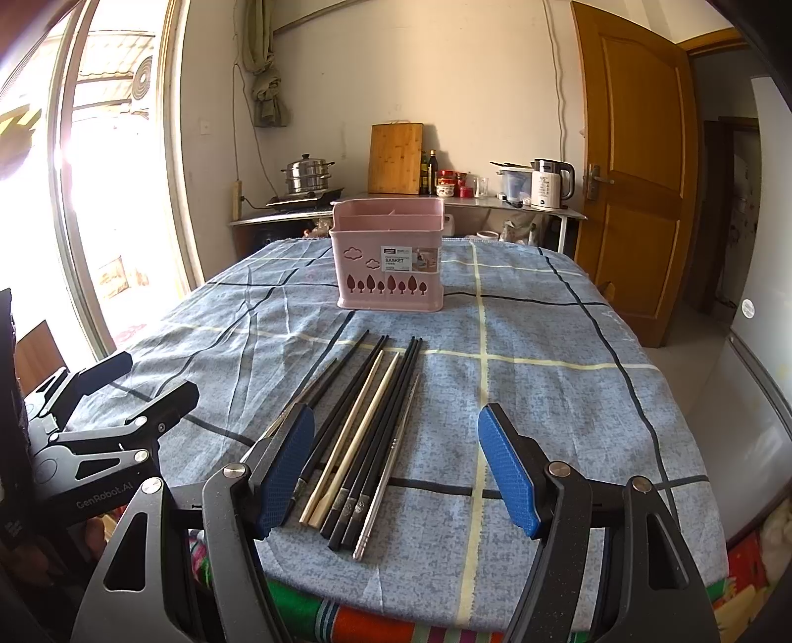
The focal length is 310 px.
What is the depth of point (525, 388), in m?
0.266
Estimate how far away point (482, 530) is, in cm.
15.4
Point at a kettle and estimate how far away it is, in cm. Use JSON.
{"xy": [545, 177], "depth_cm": 109.2}
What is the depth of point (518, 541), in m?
0.144
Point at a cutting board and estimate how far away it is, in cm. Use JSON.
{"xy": [394, 159], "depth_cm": 155.6}
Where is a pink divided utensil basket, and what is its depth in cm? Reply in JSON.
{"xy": [386, 242], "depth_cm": 37.0}
